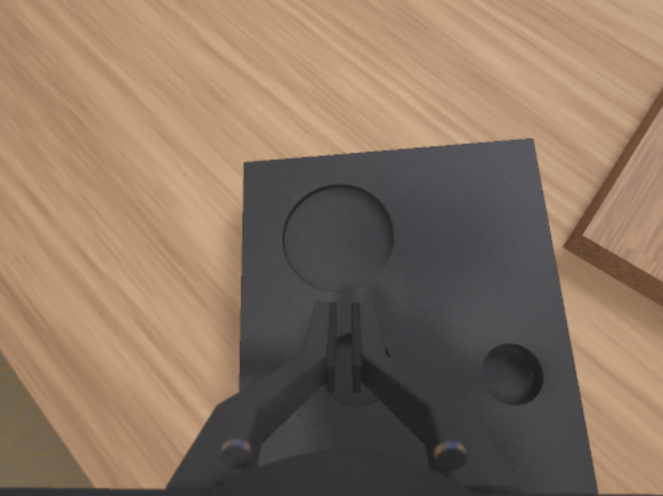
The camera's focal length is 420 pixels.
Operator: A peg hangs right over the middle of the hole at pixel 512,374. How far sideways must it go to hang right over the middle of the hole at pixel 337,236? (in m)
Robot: about 0.097 m
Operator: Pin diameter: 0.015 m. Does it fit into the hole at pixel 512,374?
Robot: yes
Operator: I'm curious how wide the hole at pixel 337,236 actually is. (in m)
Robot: about 0.053 m
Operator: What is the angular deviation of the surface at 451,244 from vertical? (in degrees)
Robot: about 90°
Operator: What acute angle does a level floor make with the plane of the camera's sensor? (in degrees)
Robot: about 16°
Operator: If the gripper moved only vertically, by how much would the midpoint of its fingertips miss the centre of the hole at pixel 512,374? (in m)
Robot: about 0.070 m
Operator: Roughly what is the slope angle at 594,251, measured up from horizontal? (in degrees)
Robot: about 90°
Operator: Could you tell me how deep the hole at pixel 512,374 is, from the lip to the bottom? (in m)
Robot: about 0.012 m
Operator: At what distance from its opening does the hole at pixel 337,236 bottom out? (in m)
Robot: about 0.005 m
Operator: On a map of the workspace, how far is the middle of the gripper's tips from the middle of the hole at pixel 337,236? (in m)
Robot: about 0.041 m
